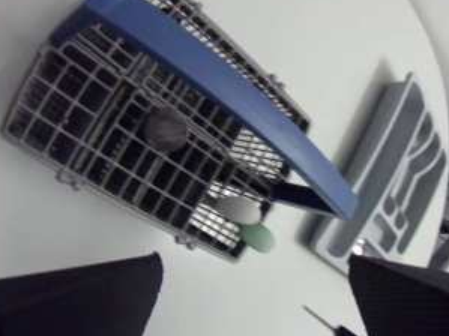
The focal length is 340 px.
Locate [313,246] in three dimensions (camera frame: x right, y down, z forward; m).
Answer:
(0.130, 0.117, 0.481)

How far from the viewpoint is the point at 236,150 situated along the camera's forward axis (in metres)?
0.271

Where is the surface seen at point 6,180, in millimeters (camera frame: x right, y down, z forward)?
(-209, 11, 278)

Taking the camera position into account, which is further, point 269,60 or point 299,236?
point 299,236

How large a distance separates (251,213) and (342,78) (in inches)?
13.84

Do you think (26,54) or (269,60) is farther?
(269,60)

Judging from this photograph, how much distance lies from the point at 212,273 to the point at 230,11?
0.327 metres

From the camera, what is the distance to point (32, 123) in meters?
0.186

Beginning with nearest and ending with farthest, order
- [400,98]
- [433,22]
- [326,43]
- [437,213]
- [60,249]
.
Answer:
[60,249], [326,43], [400,98], [433,22], [437,213]

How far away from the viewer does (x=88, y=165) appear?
211mm

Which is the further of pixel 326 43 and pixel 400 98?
pixel 400 98

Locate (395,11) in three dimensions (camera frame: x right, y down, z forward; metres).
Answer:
(0.333, -0.318, 0.565)

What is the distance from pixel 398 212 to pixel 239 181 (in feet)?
1.586

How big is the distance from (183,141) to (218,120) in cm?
4.4

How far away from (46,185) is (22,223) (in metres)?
0.047

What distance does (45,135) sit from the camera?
19.7cm

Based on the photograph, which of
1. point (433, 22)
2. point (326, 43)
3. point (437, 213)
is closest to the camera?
point (326, 43)

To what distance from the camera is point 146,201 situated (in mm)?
245

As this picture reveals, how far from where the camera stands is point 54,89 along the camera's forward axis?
0.185m

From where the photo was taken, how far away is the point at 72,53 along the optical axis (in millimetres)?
193

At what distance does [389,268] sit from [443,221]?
5.153ft

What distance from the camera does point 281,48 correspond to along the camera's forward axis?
42.7 cm

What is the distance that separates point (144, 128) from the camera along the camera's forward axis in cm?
22.5
